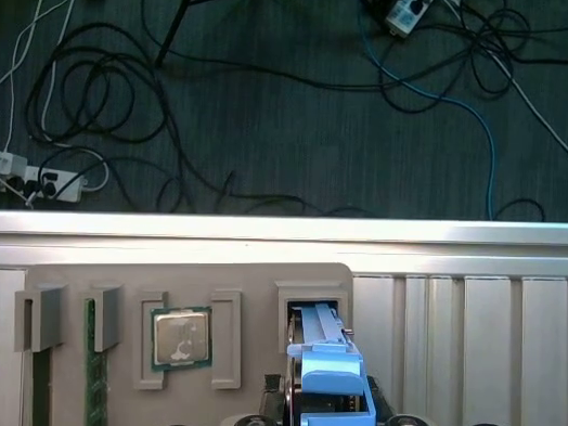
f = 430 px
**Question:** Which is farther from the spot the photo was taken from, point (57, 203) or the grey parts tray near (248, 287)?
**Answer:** The farther one is point (57, 203).

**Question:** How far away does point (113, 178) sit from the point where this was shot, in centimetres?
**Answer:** Its depth is about 112.8 centimetres.

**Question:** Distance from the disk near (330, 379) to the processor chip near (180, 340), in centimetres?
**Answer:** Around 15.8 centimetres.

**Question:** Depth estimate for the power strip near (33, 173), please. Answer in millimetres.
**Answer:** Approximately 1101 millimetres.

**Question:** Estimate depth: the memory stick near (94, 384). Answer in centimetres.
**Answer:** Depth: 25.3 centimetres.

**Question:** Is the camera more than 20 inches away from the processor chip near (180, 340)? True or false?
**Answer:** false

